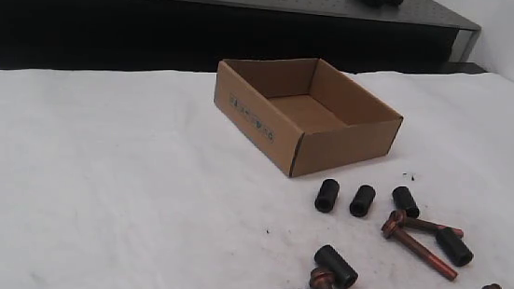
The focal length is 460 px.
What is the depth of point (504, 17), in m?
0.854
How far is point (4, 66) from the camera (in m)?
0.477
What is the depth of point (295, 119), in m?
0.538
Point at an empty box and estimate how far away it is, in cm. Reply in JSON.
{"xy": [256, 120], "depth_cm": 46.2}
